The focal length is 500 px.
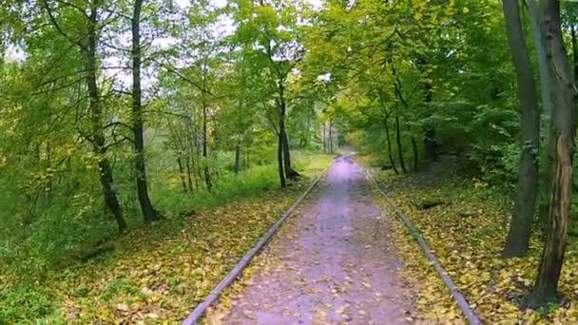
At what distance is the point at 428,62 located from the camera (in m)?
18.6

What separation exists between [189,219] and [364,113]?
13.1 metres

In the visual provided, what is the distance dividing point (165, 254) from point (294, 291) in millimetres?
3507

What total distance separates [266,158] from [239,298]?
22.9 m

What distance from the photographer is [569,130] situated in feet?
16.9

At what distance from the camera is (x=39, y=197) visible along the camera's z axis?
11766 millimetres

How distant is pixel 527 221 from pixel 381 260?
7.94 ft

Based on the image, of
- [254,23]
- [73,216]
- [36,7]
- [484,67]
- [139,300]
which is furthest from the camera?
[254,23]

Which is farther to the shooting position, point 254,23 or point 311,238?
point 254,23

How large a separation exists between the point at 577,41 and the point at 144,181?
13.7 metres

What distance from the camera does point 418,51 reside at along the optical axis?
1260 centimetres

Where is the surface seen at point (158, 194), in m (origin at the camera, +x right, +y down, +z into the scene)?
(-5.96, 1.45, 23.02)

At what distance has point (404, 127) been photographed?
23.9m

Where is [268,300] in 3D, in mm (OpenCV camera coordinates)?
(-260, 1757, 6406)

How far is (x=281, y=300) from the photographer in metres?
6.37

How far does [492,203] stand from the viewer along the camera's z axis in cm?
1223

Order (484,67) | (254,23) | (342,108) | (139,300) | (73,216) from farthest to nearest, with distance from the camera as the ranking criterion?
(342,108)
(254,23)
(484,67)
(73,216)
(139,300)

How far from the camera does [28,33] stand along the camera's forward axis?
10125mm

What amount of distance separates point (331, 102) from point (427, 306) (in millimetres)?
16901

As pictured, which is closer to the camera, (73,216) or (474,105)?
(73,216)

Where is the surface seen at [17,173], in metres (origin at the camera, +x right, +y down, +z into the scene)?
(-5.45, 0.22, 10.12)

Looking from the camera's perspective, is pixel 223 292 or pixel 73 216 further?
pixel 73 216

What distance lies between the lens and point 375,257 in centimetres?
873
